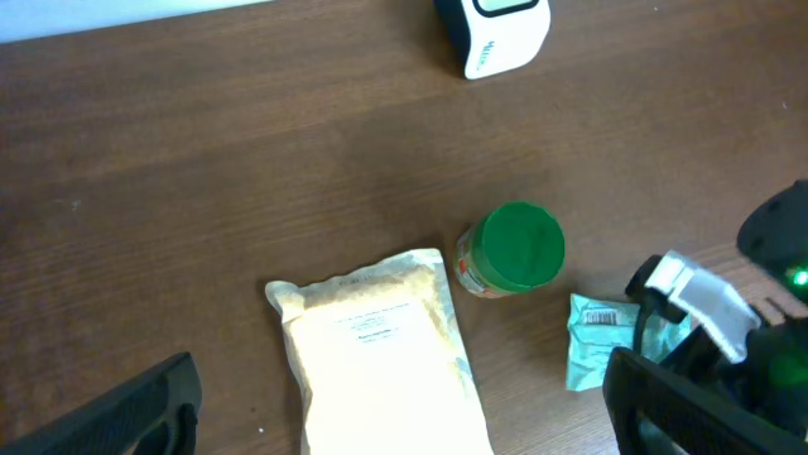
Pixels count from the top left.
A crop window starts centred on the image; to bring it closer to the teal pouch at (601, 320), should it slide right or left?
Right.

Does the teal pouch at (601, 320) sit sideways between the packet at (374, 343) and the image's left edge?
No.

